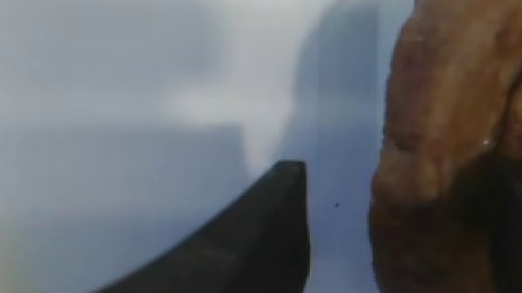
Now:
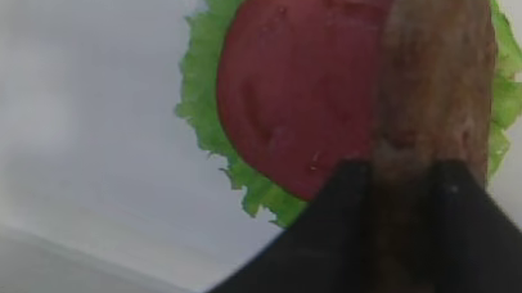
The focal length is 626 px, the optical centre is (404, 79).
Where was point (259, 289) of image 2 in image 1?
on the gripper
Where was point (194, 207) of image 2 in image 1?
out of view
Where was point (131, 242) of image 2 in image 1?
out of view
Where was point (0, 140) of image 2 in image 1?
out of view
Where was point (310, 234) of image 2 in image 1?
on the gripper
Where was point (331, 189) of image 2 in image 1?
on the gripper
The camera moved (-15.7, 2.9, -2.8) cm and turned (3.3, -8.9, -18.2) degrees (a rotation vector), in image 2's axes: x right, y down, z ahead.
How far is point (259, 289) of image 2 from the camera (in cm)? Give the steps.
Same point in image 1: it moves with the camera, so can't triangulate
Depth: about 7.2 cm
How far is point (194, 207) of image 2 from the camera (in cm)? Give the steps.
Same point in image 1: out of view, so can't triangulate
Depth: about 25.8 cm
